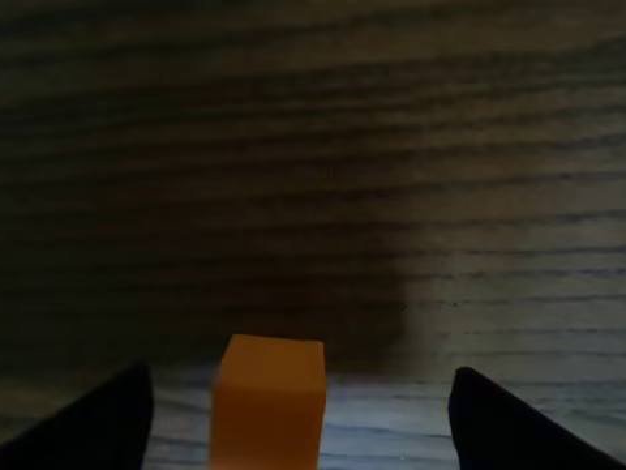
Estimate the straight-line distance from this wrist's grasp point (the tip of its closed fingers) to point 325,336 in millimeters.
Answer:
24

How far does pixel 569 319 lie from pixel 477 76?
7.2 centimetres

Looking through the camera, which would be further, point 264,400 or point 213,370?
point 213,370

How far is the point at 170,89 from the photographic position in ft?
0.35

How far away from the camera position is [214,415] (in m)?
0.09

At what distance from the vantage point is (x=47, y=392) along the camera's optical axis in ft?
0.40

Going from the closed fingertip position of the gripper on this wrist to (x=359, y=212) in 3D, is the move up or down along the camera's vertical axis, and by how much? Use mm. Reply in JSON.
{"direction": "up", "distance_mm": 42}

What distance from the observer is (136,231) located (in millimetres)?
113

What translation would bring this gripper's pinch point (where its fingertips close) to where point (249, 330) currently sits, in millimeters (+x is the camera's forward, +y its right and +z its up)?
(21, -14, 9)

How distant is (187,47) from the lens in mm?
104

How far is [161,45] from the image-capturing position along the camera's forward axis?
0.340ft

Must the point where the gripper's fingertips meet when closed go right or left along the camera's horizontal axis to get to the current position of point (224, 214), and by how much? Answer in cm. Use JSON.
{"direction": "left", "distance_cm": 2.0}

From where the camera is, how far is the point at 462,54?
106mm

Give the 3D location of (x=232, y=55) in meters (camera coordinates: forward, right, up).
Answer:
(0.105, -0.020, 0.045)

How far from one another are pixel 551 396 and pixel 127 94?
0.474 feet

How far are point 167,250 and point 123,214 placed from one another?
0.050 feet

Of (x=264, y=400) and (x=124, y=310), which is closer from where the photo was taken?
(x=264, y=400)

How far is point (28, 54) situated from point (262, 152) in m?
0.06

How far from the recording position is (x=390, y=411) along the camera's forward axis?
12.3 cm

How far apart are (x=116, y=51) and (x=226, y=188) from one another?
0.04 metres

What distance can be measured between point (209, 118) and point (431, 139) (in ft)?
0.19

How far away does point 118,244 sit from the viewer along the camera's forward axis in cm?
11.3

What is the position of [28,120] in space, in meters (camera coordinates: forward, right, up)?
(0.108, -0.075, 0.030)

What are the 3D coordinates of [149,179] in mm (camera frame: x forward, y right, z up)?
(110, -43, 15)
